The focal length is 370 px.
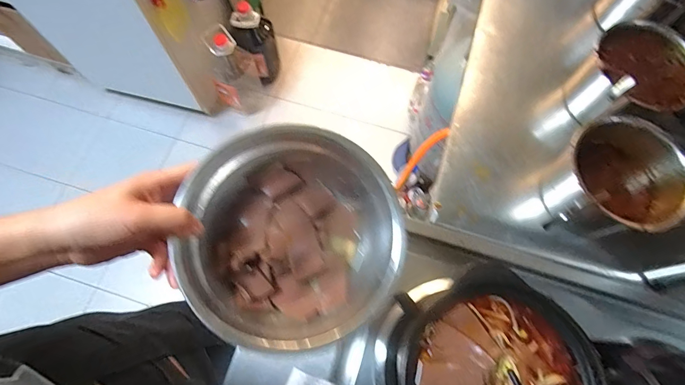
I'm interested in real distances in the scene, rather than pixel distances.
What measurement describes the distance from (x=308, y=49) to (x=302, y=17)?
0.939 ft

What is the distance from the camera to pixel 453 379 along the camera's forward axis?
0.371 metres

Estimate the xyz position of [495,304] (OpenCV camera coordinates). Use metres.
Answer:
(0.163, 0.120, 0.401)

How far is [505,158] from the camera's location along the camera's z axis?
61.3 cm

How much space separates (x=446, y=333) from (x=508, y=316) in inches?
2.87

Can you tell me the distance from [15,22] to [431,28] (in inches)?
61.60

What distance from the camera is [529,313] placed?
40.0cm

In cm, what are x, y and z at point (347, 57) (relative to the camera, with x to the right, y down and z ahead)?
(2.2, -58.1, 161.2)

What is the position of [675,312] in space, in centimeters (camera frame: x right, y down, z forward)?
(45.9, 16.6, 51.7)

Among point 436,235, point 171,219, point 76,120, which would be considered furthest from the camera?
point 76,120

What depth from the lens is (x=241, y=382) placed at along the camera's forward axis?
467 millimetres

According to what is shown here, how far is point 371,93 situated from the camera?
170.9cm

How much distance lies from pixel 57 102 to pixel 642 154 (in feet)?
6.266

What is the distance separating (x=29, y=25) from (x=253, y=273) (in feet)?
4.587

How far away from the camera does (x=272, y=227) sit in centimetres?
36.3

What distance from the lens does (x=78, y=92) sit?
1516 mm

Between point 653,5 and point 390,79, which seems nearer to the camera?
point 653,5

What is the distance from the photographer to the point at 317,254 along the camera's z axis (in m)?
0.366

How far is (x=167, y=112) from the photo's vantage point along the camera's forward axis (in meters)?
1.493

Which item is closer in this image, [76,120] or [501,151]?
[501,151]

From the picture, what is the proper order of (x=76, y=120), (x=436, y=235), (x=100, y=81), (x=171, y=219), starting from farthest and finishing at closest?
(x=76, y=120) → (x=100, y=81) → (x=436, y=235) → (x=171, y=219)

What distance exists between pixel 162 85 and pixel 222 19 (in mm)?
350

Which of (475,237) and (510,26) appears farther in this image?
(510,26)
